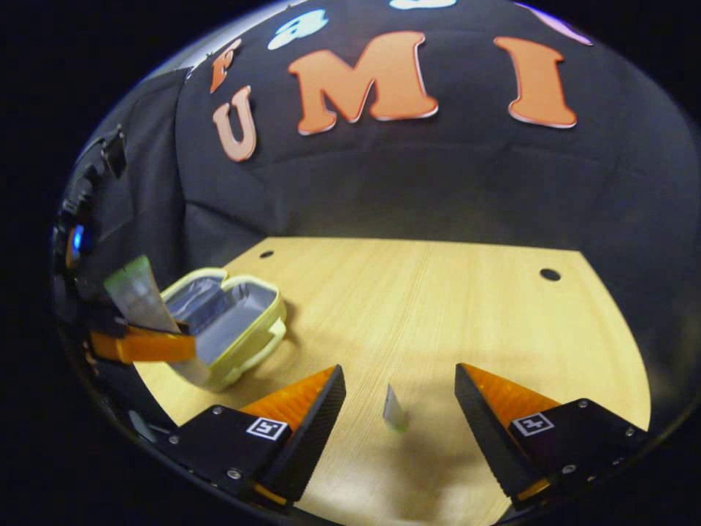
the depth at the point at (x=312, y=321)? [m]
Around 0.429 m
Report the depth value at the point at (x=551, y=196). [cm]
Around 38.6 cm
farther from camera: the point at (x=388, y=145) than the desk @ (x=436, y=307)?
Yes
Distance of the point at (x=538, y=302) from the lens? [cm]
Around 32.9 cm
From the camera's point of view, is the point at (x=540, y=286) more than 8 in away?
Yes
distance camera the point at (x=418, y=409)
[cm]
Around 22.8 cm
